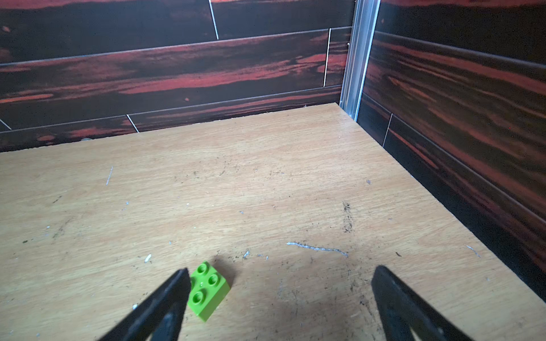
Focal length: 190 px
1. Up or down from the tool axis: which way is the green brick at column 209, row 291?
Go down.
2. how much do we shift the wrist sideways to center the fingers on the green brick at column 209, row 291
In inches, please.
Probably 2.3 in to the left.
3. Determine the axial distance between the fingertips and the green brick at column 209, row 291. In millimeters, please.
The green brick at column 209, row 291: 41 mm.
